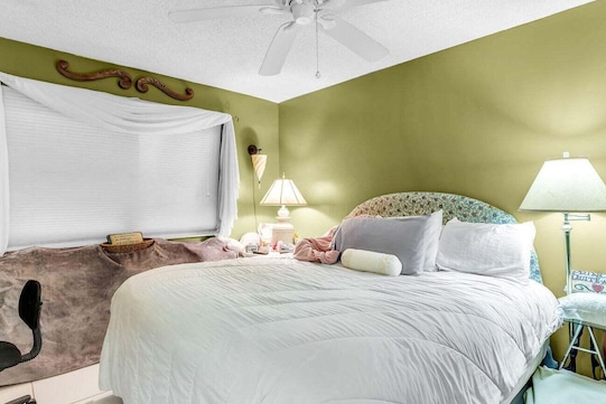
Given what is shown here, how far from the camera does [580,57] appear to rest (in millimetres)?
2247

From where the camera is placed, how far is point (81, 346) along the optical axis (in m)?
2.74

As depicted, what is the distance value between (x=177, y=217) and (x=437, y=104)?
2692 mm

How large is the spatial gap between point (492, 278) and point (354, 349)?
146 centimetres

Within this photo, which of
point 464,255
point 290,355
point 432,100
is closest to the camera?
point 290,355

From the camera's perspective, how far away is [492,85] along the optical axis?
2640mm

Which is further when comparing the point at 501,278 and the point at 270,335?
the point at 501,278

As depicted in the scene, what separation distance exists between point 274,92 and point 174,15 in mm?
2325

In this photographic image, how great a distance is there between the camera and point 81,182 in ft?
9.99

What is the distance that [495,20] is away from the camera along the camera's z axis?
2420mm

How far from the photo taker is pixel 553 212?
213 centimetres

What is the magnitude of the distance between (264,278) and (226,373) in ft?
3.03

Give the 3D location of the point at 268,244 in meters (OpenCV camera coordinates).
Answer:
(-0.37, 0.45, 3.75)

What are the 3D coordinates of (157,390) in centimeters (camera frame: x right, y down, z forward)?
(-60, 77, 147)

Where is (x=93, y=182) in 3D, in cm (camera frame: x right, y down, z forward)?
(-184, -17, 311)

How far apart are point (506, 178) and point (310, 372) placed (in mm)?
2250

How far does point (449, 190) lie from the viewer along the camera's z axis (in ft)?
9.48

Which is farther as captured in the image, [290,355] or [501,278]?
[501,278]

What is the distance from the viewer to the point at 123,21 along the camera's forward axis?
2.40 meters

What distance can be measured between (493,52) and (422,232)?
1.48 meters

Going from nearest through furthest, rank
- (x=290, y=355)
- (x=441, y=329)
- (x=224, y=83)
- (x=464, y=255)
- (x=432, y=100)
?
(x=290, y=355) → (x=441, y=329) → (x=464, y=255) → (x=432, y=100) → (x=224, y=83)

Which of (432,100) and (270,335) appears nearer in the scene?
(270,335)

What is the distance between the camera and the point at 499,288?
192cm
